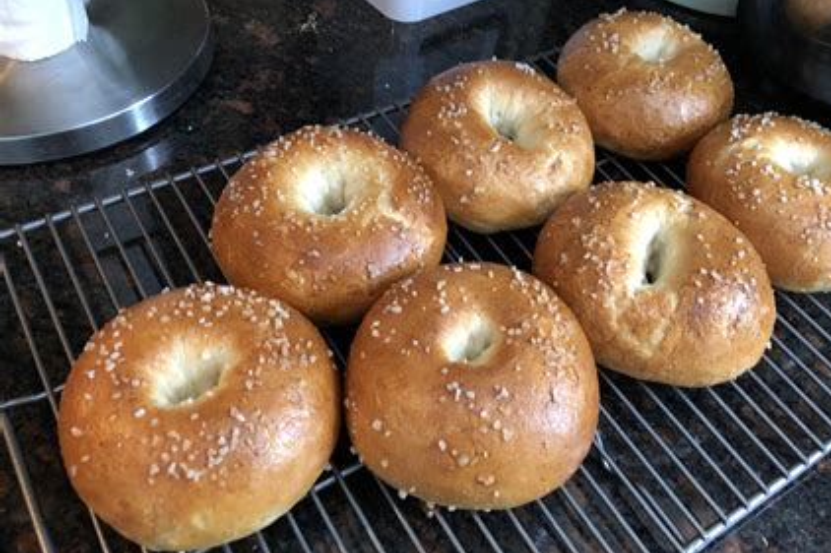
Could you tell me how long the bagel hole near 188,376 is in the real world, in centimetres?
3.1

How wide should I open the fingers to get around the golden brown bagel near 199,416, in centimetres?
10.0

Please give distance of the golden brown bagel near 199,416 from the bagel hole near 188,376. Give it in centimetres.
3.2

what is distance of the golden brown bagel near 199,416 to the camera
Give it in centimetres.
45.9

